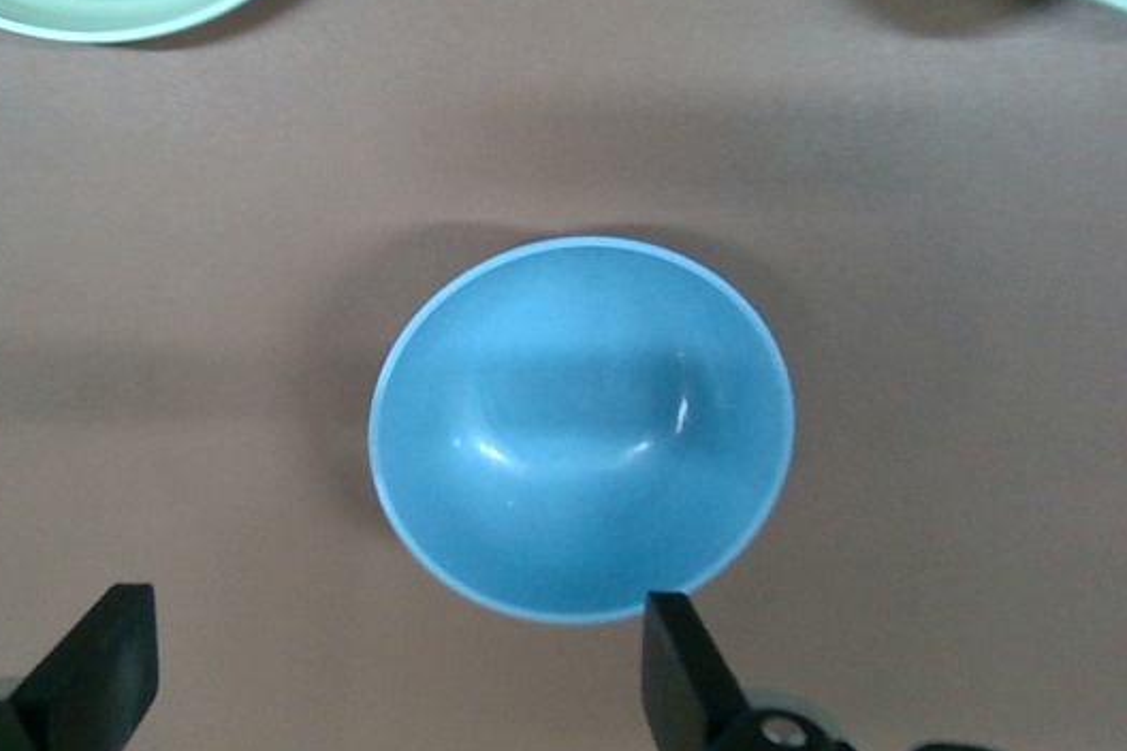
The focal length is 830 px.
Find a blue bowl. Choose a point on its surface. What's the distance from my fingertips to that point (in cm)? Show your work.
Where the fingertips would meet: at (401, 635), depth ≈ 16.4 cm
Blue bowl: at (581, 410), depth ≈ 32.0 cm
Ahead = object depth - fingertip depth = 32.0 - 16.4 = 15.6 cm
Right of the fingertips ≈ 6.0 cm
Down from the fingertips ≈ -2.8 cm
Total distance = sqrt(ahead^2 + right^2 + down^2) = sqrt(15.6^2 + 6.0^2 + (-2.8)^2) = 16.9 cm
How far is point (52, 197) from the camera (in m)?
0.299
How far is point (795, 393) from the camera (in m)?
0.323
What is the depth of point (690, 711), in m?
0.118
